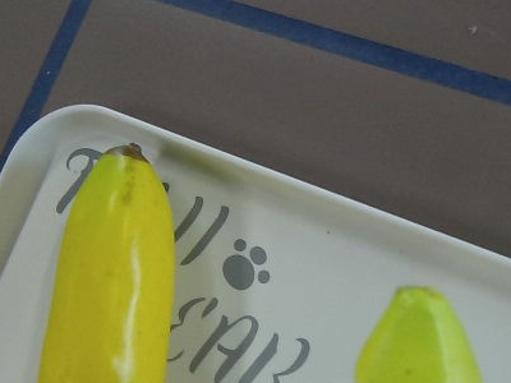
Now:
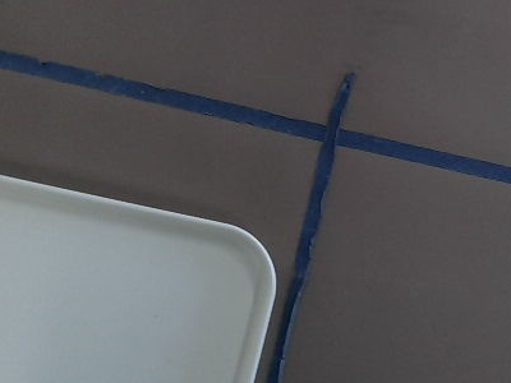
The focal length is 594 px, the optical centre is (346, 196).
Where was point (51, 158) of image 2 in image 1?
out of view
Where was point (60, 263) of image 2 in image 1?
out of view
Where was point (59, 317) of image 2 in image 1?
out of view
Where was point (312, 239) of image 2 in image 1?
out of view
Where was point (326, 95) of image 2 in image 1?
out of view
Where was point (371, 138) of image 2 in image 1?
out of view
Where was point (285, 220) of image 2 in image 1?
out of view
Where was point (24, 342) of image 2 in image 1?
out of view
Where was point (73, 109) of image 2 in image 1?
out of view
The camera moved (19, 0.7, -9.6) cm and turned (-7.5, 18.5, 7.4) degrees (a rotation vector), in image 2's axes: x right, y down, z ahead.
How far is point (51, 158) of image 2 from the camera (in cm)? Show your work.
In image 1: out of view, so can't triangulate
Estimated depth ≈ 32.8 cm
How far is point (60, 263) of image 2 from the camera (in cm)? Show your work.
In image 1: out of view, so can't triangulate
Estimated depth ≈ 32.4 cm
